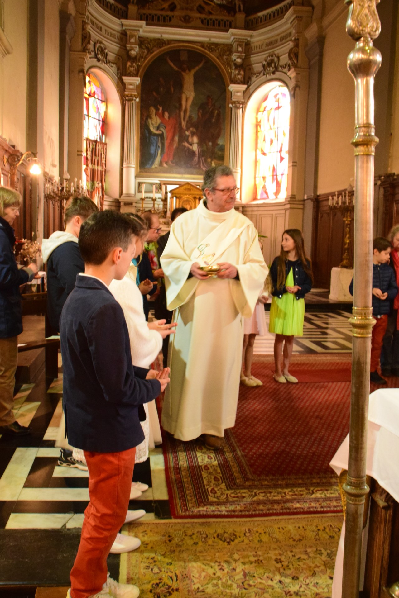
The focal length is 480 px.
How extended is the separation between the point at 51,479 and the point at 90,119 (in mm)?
13372

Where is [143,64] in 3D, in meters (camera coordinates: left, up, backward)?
(1.73, 7.26, -14.94)

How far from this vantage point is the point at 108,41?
1438 centimetres

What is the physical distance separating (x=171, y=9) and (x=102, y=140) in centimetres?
465

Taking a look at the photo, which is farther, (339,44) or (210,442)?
(339,44)

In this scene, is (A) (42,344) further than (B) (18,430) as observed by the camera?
Yes

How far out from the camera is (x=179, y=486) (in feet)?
8.84

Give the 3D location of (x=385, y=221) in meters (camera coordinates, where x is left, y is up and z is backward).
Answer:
(-3.65, 1.52, -9.51)

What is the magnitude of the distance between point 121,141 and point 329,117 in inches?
253

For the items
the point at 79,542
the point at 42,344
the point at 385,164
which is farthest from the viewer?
the point at 385,164

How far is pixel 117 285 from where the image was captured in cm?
214

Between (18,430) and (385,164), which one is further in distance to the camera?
(385,164)

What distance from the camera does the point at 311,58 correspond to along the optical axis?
13461 mm

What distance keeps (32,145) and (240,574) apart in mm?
7981

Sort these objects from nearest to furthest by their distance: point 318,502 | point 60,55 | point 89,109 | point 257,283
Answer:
point 318,502 < point 257,283 < point 60,55 < point 89,109

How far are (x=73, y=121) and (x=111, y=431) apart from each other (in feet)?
41.5

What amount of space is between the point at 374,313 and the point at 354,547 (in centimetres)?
386

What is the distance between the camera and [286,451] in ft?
10.6

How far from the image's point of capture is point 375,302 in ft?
16.0

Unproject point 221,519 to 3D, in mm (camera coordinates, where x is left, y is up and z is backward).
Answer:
(-110, -1087, -2387)

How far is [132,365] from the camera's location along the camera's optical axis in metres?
1.83

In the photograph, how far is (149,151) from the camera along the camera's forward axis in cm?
1543

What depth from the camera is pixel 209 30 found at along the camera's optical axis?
15.3 metres
